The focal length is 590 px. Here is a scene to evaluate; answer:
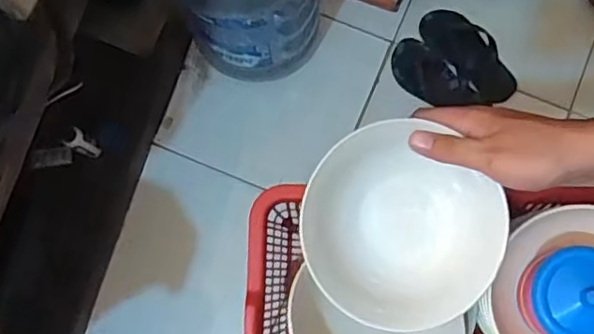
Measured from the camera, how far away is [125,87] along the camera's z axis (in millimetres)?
1234

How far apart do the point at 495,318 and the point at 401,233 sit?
0.110 m

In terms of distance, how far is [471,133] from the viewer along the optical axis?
1.399ft

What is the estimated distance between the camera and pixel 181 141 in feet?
4.249

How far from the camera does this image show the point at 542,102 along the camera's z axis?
3.977ft

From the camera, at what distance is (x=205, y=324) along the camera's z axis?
1174 mm

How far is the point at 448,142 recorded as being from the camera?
0.431 meters

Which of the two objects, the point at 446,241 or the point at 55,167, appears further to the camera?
the point at 55,167

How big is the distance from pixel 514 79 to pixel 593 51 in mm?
180

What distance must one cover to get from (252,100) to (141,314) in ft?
1.646

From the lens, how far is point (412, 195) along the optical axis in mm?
466

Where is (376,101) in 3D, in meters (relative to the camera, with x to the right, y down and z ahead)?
(0.167, -0.138, 1.238)

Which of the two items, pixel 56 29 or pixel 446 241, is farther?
pixel 56 29

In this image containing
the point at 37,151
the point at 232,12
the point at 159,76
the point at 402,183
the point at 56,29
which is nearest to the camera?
the point at 402,183

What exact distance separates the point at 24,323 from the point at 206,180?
41.9 centimetres

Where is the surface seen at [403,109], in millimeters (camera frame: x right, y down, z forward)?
(223, -119, 1226)

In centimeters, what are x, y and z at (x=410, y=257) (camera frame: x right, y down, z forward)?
(9.3, 7.4, 47.5)

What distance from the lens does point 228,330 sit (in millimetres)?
1173

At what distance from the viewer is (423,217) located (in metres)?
0.469

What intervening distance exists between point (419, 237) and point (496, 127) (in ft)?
0.370

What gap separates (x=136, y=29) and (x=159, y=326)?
58.1 cm

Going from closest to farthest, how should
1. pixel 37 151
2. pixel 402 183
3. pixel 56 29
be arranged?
pixel 402 183 < pixel 56 29 < pixel 37 151

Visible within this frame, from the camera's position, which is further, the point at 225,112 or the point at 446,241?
the point at 225,112
